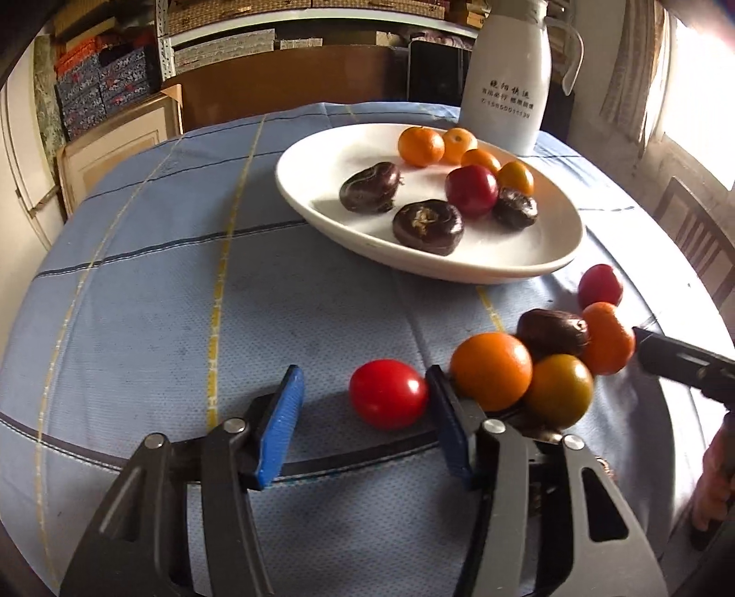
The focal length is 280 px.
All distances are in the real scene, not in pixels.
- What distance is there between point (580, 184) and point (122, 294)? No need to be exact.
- The distance is about 576 mm.
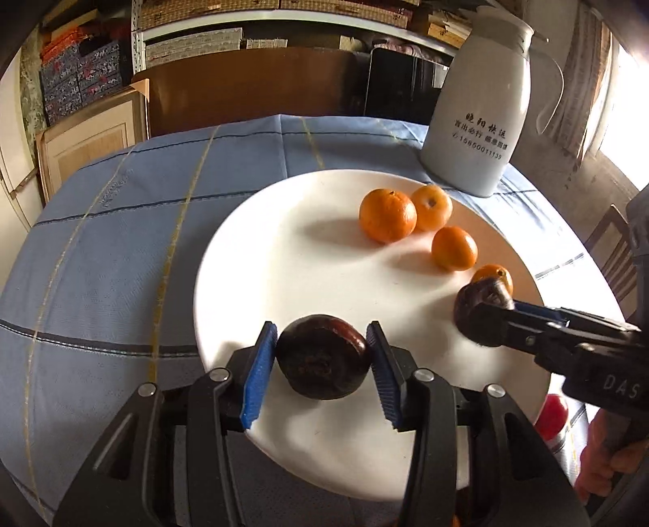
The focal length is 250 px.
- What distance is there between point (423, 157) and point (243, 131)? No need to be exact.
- The distance is about 289 mm.
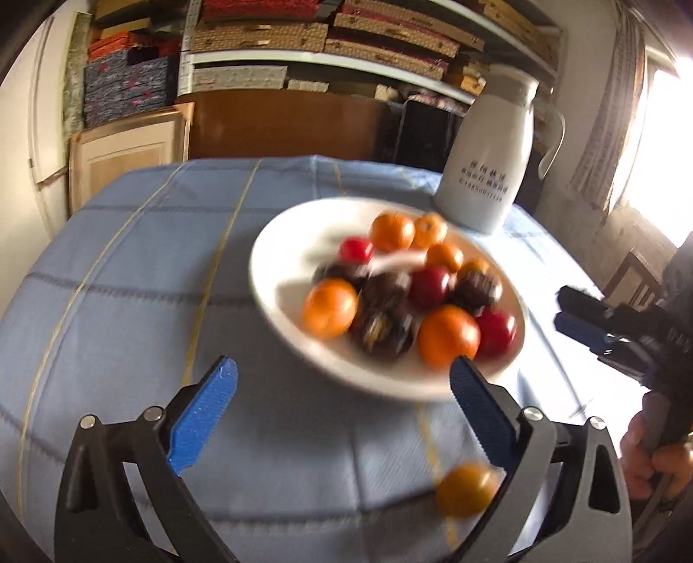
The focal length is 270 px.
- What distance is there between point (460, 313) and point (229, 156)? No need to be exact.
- The distance is about 1074 mm.
